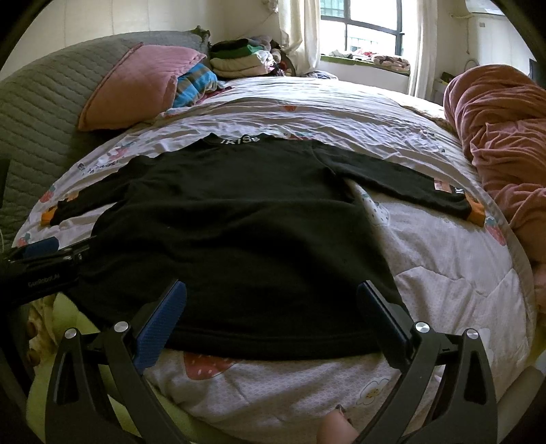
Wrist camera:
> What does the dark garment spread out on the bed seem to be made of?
Soft knitted fabric
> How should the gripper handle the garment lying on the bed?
Grip it gently by the edge and lift slowly so the fabric doesn't stretch or bunch up.
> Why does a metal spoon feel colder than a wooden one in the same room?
Metal conducts heat away from your hand faster than wood does.
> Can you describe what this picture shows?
A black long-sleeved top is spread out on a bed with a pale patterned sheet, with pillows, a stack of folded clothes and a window behind it, and dark gripper parts in the foreground.
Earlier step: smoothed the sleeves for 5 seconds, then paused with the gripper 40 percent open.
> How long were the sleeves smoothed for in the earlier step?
5 seconds
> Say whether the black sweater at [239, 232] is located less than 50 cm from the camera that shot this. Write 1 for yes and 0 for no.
1
